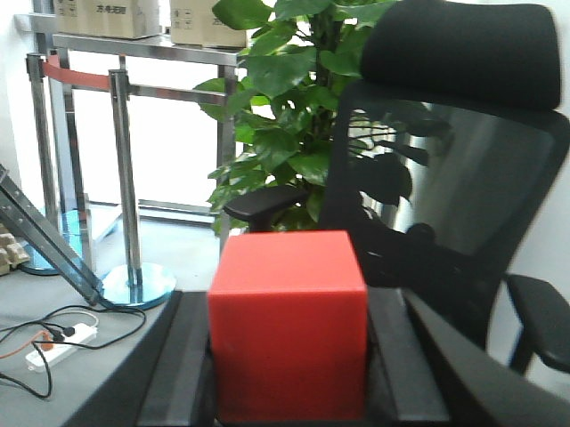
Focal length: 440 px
Looking from the camera, how much further away is the spot at (466, 231) than the magnetic block at (289, 325) (feet)?
Approx. 2.8 feet
Measure how far the spot at (71, 148) and the magnetic block at (289, 325) are from each other. (Unit: feet)
Approx. 5.6 feet
Which of the office chair at (464, 161) and the spot at (71, 148) is the camera farther from?
The spot at (71, 148)
Roughly how far is the spot at (134, 213) from the office chair at (464, 161) in the actual scene (feet)?
Approx. 3.9 feet
What's the camera depth reading for the spot at (51, 414) (feet)?
Approx. 4.0 feet
The spot at (134, 213) — depth (feet)?
Approx. 5.4 feet
